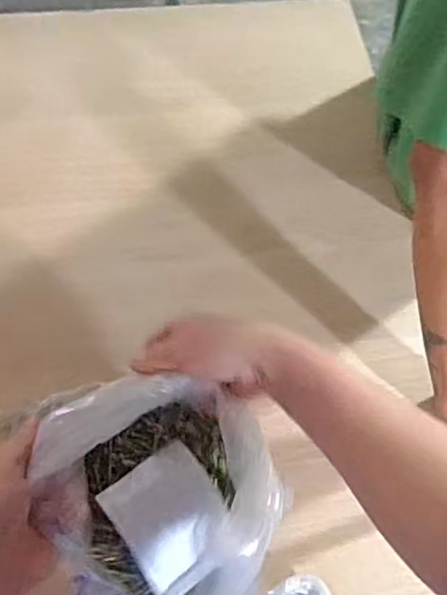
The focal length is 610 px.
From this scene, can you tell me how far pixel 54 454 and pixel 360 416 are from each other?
0.208m

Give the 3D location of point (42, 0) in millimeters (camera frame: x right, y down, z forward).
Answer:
(-307, -500, 1062)

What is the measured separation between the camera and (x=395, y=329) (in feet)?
2.191

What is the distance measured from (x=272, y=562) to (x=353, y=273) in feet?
1.124

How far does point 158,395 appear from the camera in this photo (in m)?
0.436

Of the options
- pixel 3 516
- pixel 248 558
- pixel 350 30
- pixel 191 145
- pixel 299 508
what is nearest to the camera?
pixel 3 516

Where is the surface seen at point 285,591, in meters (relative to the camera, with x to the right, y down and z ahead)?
(0.052, 0.249, 0.501)

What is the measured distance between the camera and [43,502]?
1.315 feet

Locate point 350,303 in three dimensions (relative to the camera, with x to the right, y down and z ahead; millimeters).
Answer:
(145, 7, 695)

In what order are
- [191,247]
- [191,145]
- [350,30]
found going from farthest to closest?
[350,30] > [191,145] > [191,247]

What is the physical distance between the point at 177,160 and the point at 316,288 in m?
0.253

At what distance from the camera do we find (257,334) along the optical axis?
1.423 feet

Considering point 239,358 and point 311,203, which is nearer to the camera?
point 239,358

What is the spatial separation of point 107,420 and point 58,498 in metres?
0.062

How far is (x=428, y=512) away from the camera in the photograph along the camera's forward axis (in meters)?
0.332

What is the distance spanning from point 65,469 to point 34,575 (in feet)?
0.230

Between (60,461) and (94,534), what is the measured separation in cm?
7.9

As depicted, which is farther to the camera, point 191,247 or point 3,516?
point 191,247

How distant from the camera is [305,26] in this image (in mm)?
990

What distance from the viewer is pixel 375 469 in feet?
1.176

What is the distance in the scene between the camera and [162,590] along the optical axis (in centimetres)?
43.1

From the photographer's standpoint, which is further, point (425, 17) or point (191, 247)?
point (191, 247)

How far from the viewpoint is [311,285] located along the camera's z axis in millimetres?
705
